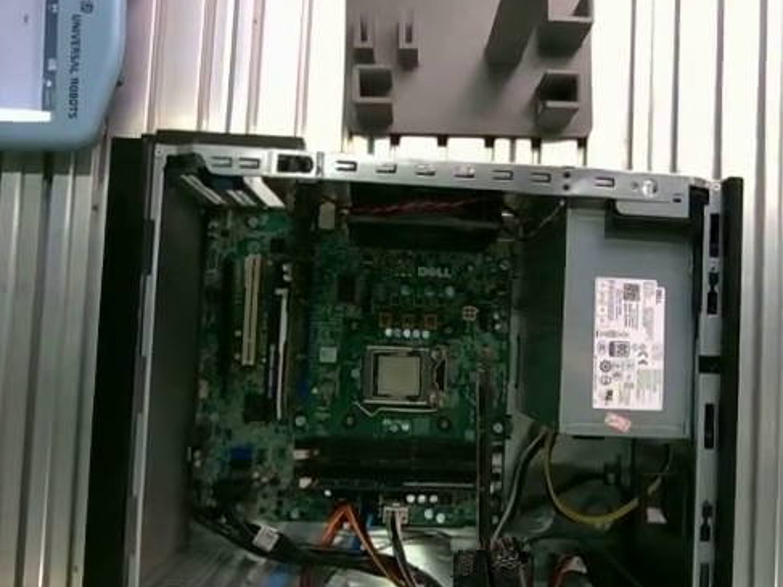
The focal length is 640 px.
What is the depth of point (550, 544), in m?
0.52
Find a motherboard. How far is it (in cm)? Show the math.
Location: (356, 362)
Endpoints: (200, 361), (508, 378)
Span in the image = √((508 - 200)² + (378 - 361)²) = 308 px
True span ≈ 24.3 cm
Distance from the camera = focal length · true span / span in the image = 640 · 24.3 / 308 = 50.5 cm
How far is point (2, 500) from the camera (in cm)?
50.4
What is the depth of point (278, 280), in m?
0.45
